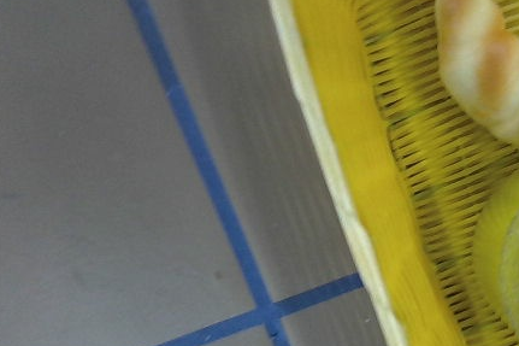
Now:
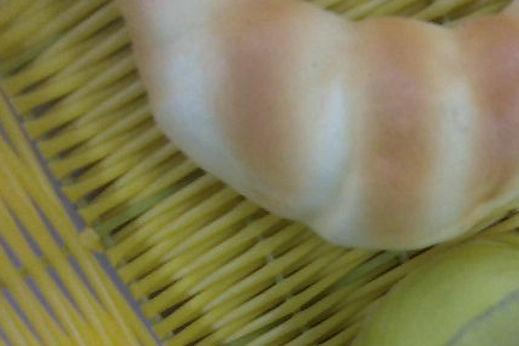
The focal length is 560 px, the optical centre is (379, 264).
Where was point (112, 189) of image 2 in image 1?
[398, 103]
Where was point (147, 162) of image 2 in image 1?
[417, 93]
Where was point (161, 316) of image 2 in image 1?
[406, 167]
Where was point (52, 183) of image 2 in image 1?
[374, 96]
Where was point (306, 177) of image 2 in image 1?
[504, 104]
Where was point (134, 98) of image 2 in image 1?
[419, 62]
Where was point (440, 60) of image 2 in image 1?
out of view
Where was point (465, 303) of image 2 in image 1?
out of view
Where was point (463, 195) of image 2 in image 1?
out of view
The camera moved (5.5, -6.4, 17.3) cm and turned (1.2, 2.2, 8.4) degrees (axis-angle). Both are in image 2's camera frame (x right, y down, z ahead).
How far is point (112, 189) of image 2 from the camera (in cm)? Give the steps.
In image 1: (398, 103)
Lens distortion: small
Without the rotation = (398, 103) rotated by (-1.2, -2.2, -8.4) degrees = (354, 116)
Disparity in x = 354 − 112 = 242 px
Pixels from centre = 354 − 379 = -25 px
Depth = (focal length × move right − pixels from centre × move ahead) / disparity = (560 × 5.5 − (-25) × 17.3) / 242 = (3080 − (-432.5)) / 242 = 3512.5 / 242 = 14.5 cm
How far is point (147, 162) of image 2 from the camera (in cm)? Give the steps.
In image 1: (417, 93)
Lens distortion: small
Without the rotation = (417, 93) rotated by (-1.2, -2.2, -8.4) degrees = (371, 104)
Disparity in x = 371 − 147 = 224 px
Pixels from centre = 371 − 379 = -8 px
Depth = (focal length × move right − pixels from centre × move ahead) / disparity = (560 × 5.5 − (-8) × 17.3) / 224 = (3080 − (-138.4)) / 224 = 3218.4 / 224 = 14.4 cm
